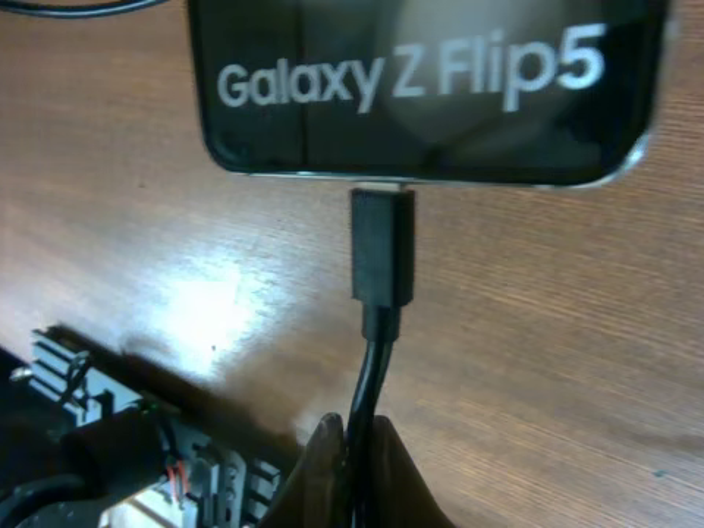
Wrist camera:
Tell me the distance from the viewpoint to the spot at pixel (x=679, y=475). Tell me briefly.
Looks like 222 mm.
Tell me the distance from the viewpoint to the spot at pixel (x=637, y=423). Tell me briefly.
Looks like 230 mm.
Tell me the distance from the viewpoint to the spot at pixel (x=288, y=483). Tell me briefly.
Looks like 65 mm.
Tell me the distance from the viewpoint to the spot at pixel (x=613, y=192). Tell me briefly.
Looks like 227 mm.
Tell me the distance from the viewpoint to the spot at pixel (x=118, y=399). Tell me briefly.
Looks like 400 mm.
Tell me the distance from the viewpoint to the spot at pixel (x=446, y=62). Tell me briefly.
Looks like 63 mm.
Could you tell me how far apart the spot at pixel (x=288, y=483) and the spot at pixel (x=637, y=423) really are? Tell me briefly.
Around 228 mm.
